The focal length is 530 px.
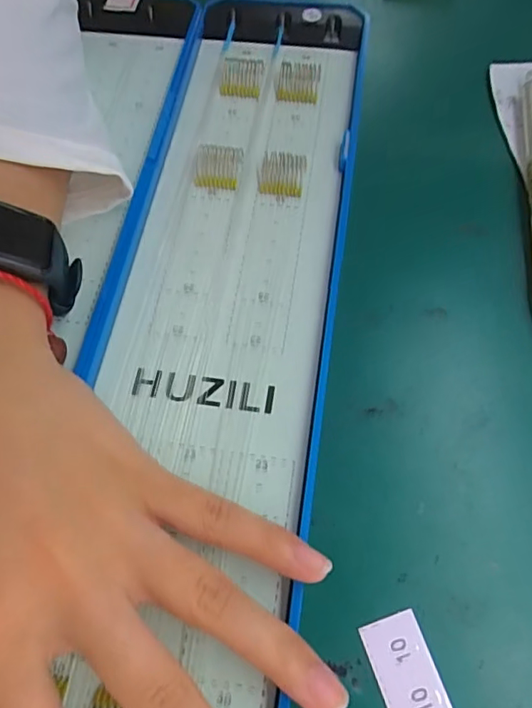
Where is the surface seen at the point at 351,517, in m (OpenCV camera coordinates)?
(0.029, 0.055, 0.176)

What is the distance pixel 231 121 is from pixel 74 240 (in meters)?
0.09

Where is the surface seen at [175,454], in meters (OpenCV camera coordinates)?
(-0.032, 0.035, 0.183)

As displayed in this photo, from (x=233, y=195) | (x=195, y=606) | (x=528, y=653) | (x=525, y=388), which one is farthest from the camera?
(x=233, y=195)

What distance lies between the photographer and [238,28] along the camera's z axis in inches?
11.01

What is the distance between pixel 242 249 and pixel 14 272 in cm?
9.0

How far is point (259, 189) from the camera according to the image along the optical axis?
0.24m

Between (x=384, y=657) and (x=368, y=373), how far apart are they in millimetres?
97

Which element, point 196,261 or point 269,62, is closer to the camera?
point 196,261

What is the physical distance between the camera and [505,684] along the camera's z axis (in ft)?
0.51

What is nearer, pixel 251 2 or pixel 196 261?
pixel 196 261

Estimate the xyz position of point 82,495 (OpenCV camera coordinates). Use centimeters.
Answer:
(-5.2, 4.0, 14.6)

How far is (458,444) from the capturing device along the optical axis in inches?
7.60

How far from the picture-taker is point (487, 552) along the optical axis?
17.3 centimetres

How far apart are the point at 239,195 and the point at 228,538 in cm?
14.9

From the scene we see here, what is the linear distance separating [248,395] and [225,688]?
0.306 ft

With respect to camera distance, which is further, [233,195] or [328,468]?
[233,195]

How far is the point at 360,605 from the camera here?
6.47 inches

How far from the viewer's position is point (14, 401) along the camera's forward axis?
153 mm

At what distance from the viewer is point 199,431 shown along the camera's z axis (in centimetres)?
18.7

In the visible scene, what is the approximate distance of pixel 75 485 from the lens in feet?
0.48

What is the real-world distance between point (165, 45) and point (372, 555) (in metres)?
0.26

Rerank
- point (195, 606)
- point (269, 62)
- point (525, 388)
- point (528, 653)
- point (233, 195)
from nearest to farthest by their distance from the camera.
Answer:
point (195, 606)
point (528, 653)
point (525, 388)
point (233, 195)
point (269, 62)
